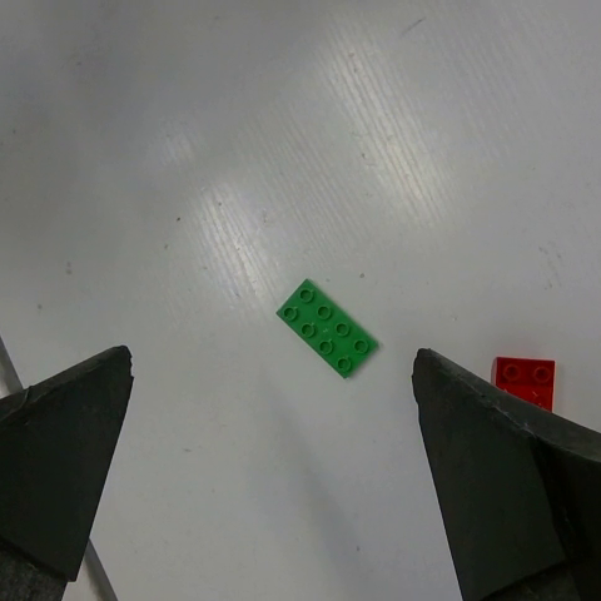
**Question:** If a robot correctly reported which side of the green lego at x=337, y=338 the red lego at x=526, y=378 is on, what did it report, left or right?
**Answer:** right

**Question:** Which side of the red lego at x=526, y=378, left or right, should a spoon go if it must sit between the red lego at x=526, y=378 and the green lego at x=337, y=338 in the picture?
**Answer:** left

